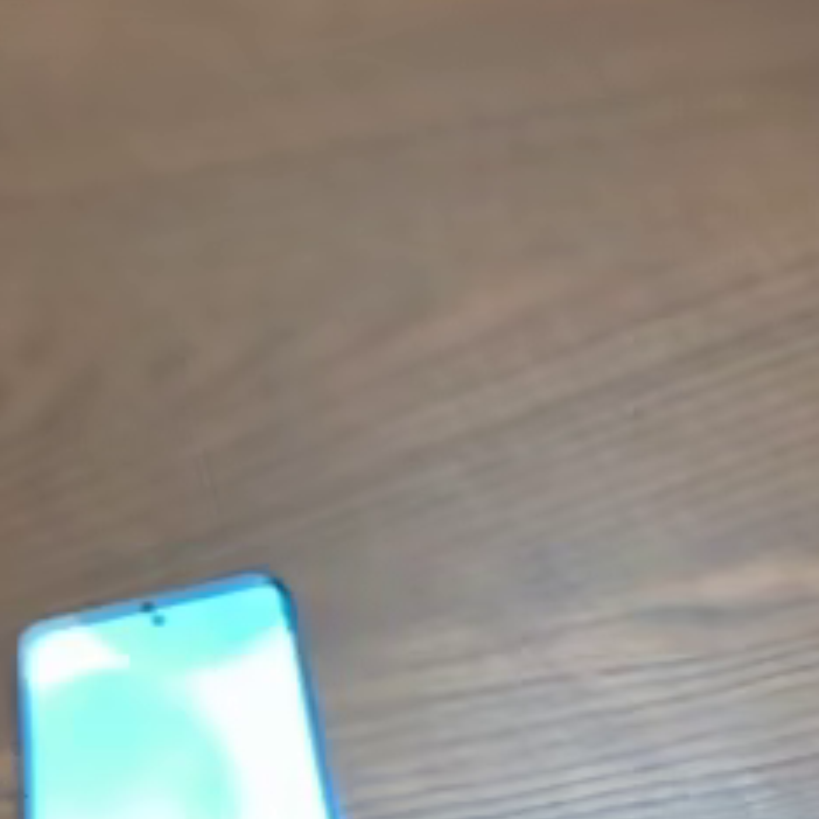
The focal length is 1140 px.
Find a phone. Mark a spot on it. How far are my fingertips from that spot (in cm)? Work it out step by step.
Where the fingertips would meet: pixel (401, 681), depth: about 9.5 cm
Phone: pixel (180, 813), depth: about 28.4 cm
Ahead = object depth - fingertip depth = 28.4 - 9.5 = 18.9 cm
Right of the fingertips: about -5.7 cm
Down from the fingertips: about 10.1 cm
Distance = sqrt(ahead^2 + right^2 + down^2) = sqrt(18.9^2 + (-5.7)^2 + 10.1^2) = 22.2 cm
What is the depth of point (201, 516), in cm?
34.4
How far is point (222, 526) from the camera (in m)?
0.341
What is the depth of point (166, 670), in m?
0.305
